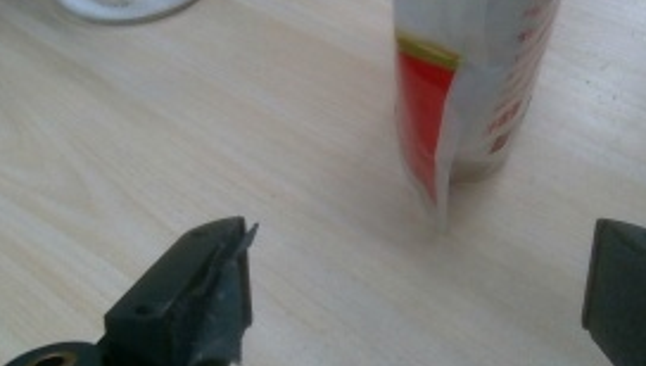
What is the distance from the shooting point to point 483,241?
0.17 meters

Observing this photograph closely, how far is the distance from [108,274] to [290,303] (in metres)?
0.06

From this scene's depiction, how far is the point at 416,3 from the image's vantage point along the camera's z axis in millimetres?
129

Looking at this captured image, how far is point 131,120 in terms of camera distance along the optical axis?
0.23 meters

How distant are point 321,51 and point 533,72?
0.12 m

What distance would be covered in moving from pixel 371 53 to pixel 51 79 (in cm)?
14.6

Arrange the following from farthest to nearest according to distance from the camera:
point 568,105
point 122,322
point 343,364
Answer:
point 568,105 → point 343,364 → point 122,322

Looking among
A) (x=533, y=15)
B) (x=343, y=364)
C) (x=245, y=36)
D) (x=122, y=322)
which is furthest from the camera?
(x=245, y=36)

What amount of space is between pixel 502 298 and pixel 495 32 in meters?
0.08

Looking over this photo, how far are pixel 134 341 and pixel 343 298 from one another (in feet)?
0.34

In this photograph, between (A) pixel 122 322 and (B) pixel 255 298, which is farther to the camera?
(B) pixel 255 298

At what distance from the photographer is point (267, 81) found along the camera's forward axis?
23.6 cm

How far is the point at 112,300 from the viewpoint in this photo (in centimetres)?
16.9

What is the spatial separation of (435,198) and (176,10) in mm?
183

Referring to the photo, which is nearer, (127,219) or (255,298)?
(255,298)

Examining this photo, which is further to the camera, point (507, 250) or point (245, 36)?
point (245, 36)

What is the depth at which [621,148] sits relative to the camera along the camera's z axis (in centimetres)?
19.8

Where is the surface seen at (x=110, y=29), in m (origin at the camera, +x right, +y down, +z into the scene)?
(-0.105, -0.076, 0.271)

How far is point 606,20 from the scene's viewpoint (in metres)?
0.25

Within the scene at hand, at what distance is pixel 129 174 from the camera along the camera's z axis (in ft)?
0.67

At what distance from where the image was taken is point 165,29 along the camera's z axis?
26.9 centimetres

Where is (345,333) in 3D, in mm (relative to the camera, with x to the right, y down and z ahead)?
(7, 46, 156)

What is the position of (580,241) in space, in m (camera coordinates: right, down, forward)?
(0.090, 0.020, 0.171)
